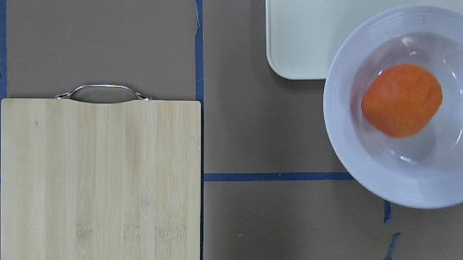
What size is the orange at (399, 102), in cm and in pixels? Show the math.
True span ≈ 7.8 cm
Endpoints: (380, 129), (425, 69)
Span in pixels = √((425 - 380)² + (129 - 69)²) = 75 px
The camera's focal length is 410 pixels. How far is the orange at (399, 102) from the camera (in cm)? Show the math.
Distance = focal length · true span / span in pixels = 410 · 7.8 / 75 = 42.6 cm
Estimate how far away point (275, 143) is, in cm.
51.3
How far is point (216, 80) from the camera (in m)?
0.509
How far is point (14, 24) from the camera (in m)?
0.500
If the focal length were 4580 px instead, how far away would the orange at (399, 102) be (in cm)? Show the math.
Distance = focal length · true span / span in pixels = 4580 · 7.8 / 75 = 476.3 cm
